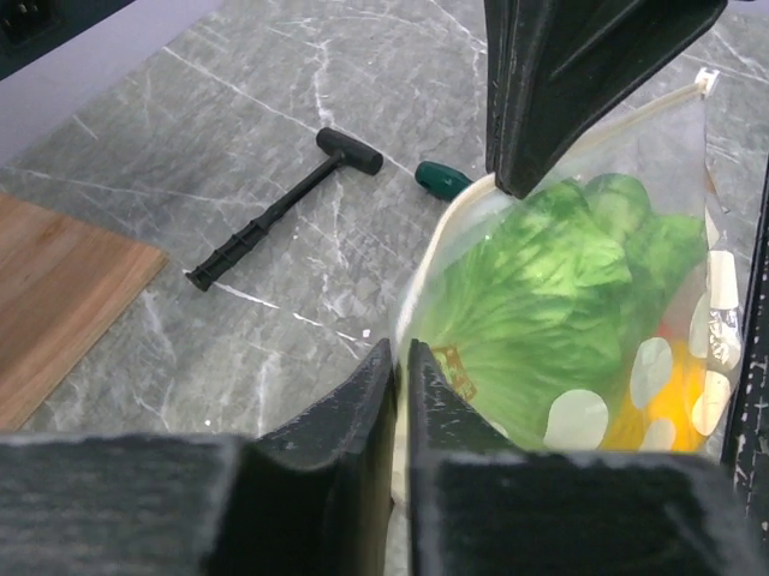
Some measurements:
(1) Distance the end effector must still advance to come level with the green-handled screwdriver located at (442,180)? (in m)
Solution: About 0.284 m
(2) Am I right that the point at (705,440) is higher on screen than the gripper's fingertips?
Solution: No
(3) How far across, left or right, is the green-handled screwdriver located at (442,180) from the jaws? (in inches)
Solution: 0.7 in to the right
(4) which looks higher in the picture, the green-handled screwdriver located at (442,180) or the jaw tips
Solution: The green-handled screwdriver located at (442,180)
